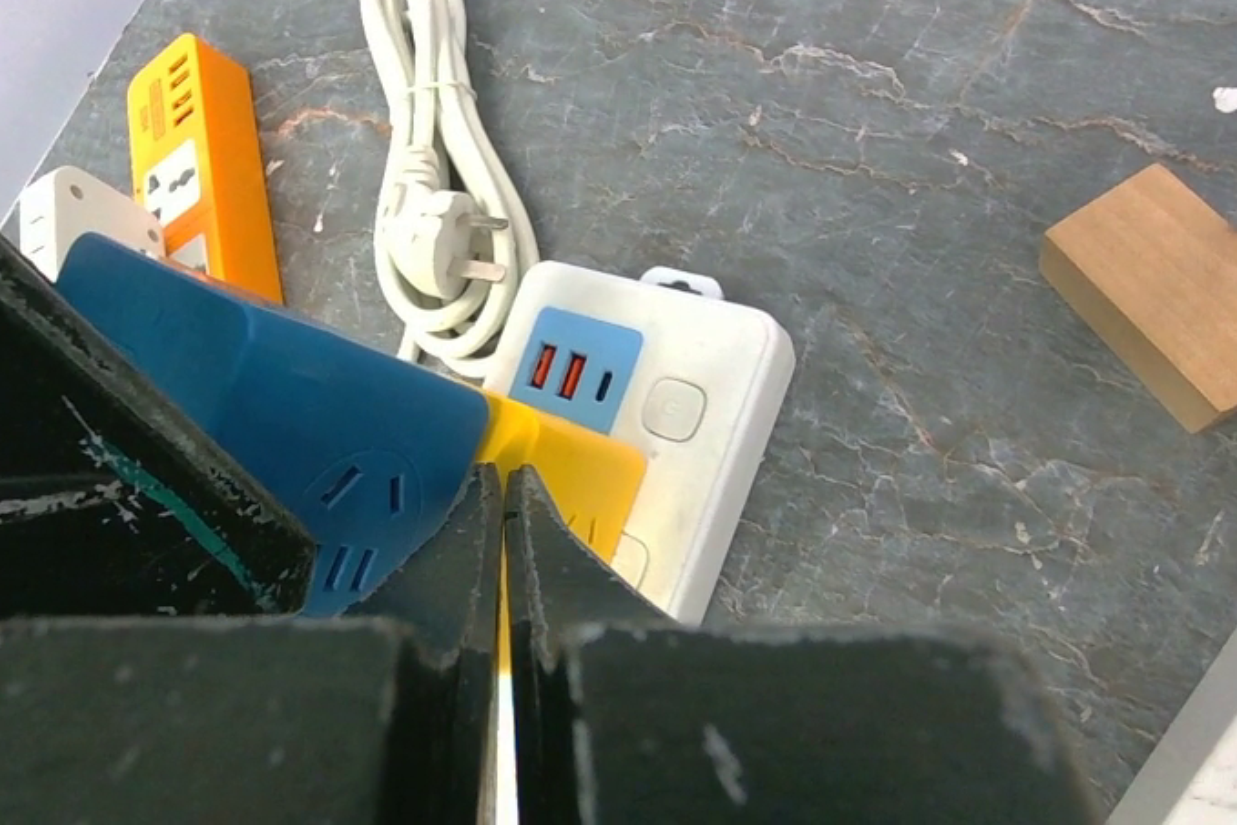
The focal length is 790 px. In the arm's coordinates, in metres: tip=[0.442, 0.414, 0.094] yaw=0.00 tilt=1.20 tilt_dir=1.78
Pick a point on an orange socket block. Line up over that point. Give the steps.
Orange socket block: pixel (194, 142)
Going straight down, the gripper lands at: (506, 479)
Gap right in the picture ≈ -0.186 m
Gap up in the picture ≈ 0.164 m
Picture right, in the arm's axes = (cos(yaw), sin(yaw)) = (cos(0.00), sin(0.00)) = (1.000, 0.000)
Picture up, in the arm's axes = (-sin(yaw), cos(yaw)) = (0.000, 1.000)
Move = gap right · picture right + gap up · picture up = -0.186 · (1.000, 0.000) + 0.164 · (0.000, 1.000) = (-0.186, 0.164) m
Goal = tip + move = (0.442, 0.414) + (-0.186, 0.164) = (0.256, 0.578) m
Length of the move = √((-0.186)² + 0.164²) = 0.248 m
Lined up to begin with (within 0.02 m)? 0.248 ≥ 0.02, so no
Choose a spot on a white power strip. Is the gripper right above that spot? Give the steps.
White power strip: pixel (71, 204)
Going straight down, the gripper lands at: (506, 479)
Gap right in the picture ≈ -0.185 m
Gap up in the picture ≈ 0.112 m
Picture right, in the arm's axes = (cos(yaw), sin(yaw)) = (cos(0.00), sin(0.00)) = (1.000, 0.000)
Picture up, in the arm's axes = (-sin(yaw), cos(yaw)) = (0.000, 1.000)
Move = gap right · picture right + gap up · picture up = -0.185 · (1.000, 0.000) + 0.112 · (0.000, 1.000) = (-0.185, 0.112) m
Goal = tip + move = (0.442, 0.414) + (-0.185, 0.112) = (0.257, 0.526) m
Length of the move = √((-0.185)² + 0.112²) = 0.216 m
Lined up (within 0.02 m)? 0.216 ≥ 0.02, so no
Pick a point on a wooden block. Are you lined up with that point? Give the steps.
Wooden block: pixel (1165, 279)
Going straight down, the gripper lands at: (506, 479)
Gap right in the picture ≈ 0.119 m
Gap up in the picture ≈ 0.041 m
Picture right, in the arm's axes = (cos(yaw), sin(yaw)) = (cos(0.00), sin(0.00)) = (1.000, 0.000)
Picture up, in the arm's axes = (-sin(yaw), cos(yaw)) = (0.000, 1.000)
Move = gap right · picture right + gap up · picture up = 0.119 · (1.000, 0.000) + 0.041 · (0.000, 1.000) = (0.119, 0.041) m
Goal = tip + move = (0.442, 0.414) + (0.119, 0.041) = (0.561, 0.455) m
Length of the move = √(0.119² + 0.041²) = 0.126 m
Lined up (within 0.02 m)? 0.126 ≥ 0.02, so no
